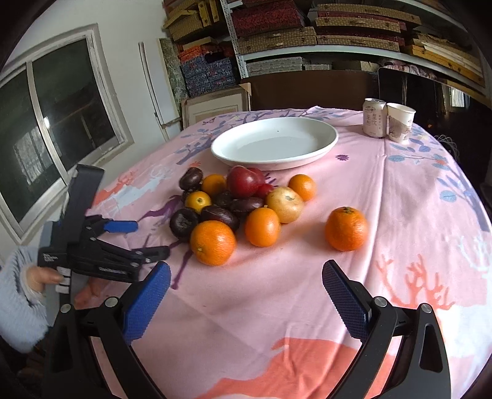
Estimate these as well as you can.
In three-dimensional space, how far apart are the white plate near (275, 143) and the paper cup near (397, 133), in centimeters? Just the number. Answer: 29
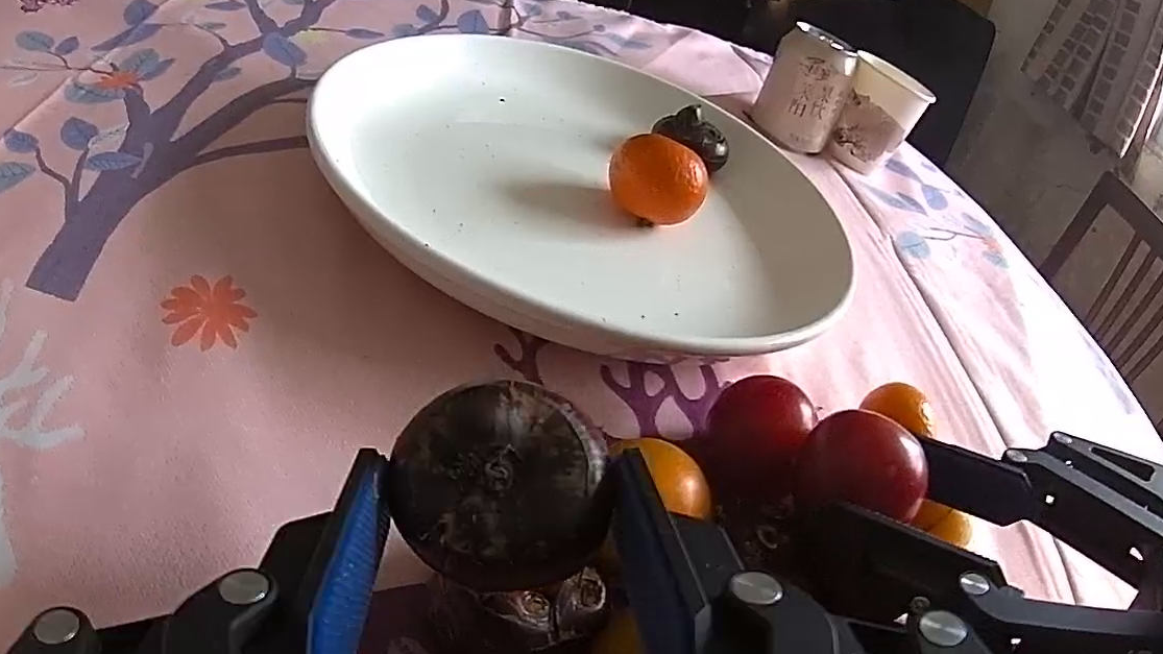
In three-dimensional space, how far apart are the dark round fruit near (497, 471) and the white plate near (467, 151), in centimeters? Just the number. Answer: 22
